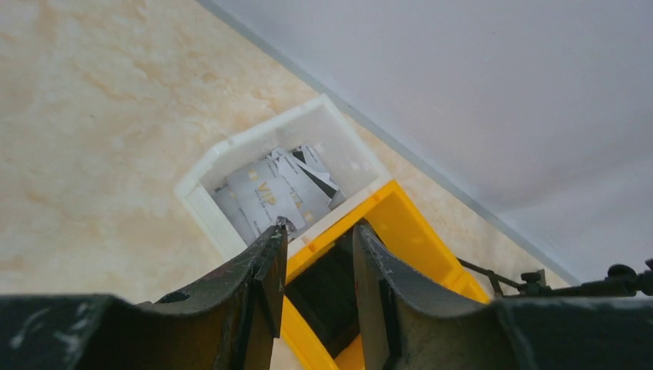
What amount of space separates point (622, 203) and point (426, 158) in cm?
24.8

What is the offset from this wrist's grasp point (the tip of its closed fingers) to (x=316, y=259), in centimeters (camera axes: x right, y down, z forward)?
(-0.8, 5.8, 21.7)

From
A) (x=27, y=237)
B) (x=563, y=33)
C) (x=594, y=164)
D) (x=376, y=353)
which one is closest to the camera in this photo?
(x=376, y=353)

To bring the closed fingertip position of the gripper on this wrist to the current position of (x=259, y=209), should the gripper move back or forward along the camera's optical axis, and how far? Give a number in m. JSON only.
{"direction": "forward", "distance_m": 0.206}

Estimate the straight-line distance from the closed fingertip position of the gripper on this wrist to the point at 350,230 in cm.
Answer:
25.2

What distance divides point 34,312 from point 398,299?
59mm

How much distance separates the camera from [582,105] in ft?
1.14

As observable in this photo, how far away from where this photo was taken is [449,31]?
0.35m

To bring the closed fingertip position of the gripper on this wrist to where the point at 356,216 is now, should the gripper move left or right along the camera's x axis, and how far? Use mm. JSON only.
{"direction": "right", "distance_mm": 32}

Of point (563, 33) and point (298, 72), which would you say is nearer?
point (563, 33)

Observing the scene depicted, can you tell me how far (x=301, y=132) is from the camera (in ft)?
1.28

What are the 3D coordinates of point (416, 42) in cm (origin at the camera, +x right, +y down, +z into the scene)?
(10.3, -16.6, 38.1)

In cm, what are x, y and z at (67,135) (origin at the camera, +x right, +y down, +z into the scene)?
(-25.6, -5.1, 32.4)

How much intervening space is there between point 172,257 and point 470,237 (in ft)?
1.27

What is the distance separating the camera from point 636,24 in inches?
11.01

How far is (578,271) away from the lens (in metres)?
0.53

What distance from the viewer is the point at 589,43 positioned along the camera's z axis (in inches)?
11.97

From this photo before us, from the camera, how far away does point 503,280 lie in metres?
0.41

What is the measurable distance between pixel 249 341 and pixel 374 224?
33.5cm

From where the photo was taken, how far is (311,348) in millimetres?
292

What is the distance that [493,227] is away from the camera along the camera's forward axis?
19.77 inches

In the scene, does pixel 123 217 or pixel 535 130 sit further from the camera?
pixel 535 130

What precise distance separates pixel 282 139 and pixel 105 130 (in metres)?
0.18

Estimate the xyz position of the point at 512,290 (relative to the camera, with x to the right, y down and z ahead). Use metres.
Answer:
(0.243, 0.134, 0.432)

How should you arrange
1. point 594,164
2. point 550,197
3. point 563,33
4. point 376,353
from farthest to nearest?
point 550,197 > point 594,164 > point 563,33 > point 376,353

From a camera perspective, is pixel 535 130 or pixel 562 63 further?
pixel 535 130

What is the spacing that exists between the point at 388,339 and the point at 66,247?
1.071ft
